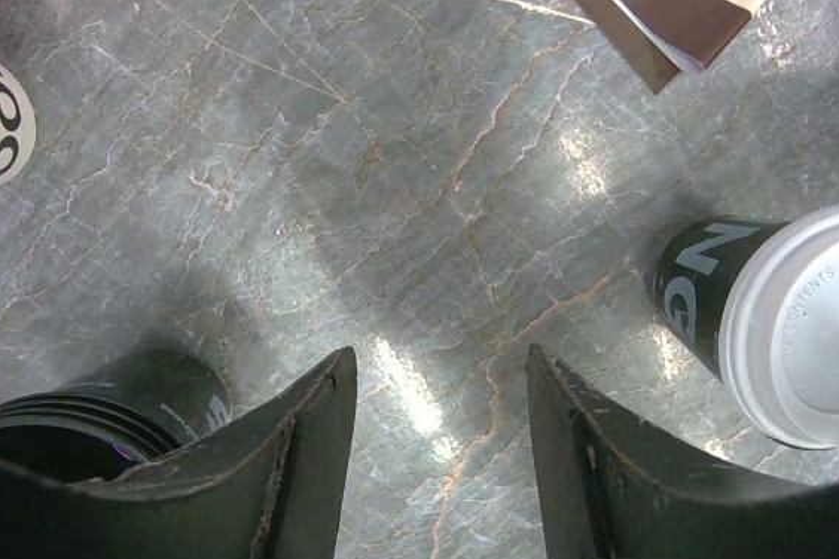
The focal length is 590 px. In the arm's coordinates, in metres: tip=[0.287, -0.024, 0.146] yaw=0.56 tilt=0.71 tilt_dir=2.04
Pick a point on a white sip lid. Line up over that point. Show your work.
White sip lid: pixel (817, 329)
Where the gripper would land: (422, 275)
Gap right in the image: about 0.128 m
Gap up in the image: about -0.003 m
Image right, in the arm's axes = (cos(yaw), sin(yaw)) = (cos(0.56), sin(0.56)) = (0.847, 0.531)
Image up, in the arm's axes = (-sin(yaw), cos(yaw)) = (-0.531, 0.847)
Move = gap right * image right + gap up * image up = 0.128 * (0.847, 0.531) + (-0.003) * (-0.531, 0.847) = (0.110, 0.065) m
New position = tip + move = (0.287, -0.024) + (0.110, 0.065) = (0.397, 0.041) m
Length of the move = sqrt(0.110^2 + 0.065^2) = 0.128 m
Lined up already (within 0.02 m)? 0.128 >= 0.02, so no
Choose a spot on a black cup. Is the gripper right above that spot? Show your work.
Black cup: pixel (701, 262)
Where the gripper would land: (422, 275)
Gap right in the image: about 0.114 m
Gap up in the image: about 0.012 m
Image right, in the arm's axes = (cos(yaw), sin(yaw)) = (cos(0.56), sin(0.56)) = (0.847, 0.531)
Image up, in the arm's axes = (-sin(yaw), cos(yaw)) = (-0.531, 0.847)
Move = gap right * image right + gap up * image up = 0.114 * (0.847, 0.531) + 0.012 * (-0.531, 0.847) = (0.090, 0.071) m
New position = tip + move = (0.287, -0.024) + (0.090, 0.071) = (0.377, 0.047) m
Length of the move = sqrt(0.090^2 + 0.071^2) = 0.115 m
Lined up (within 0.02 m)? 0.115 >= 0.02, so no
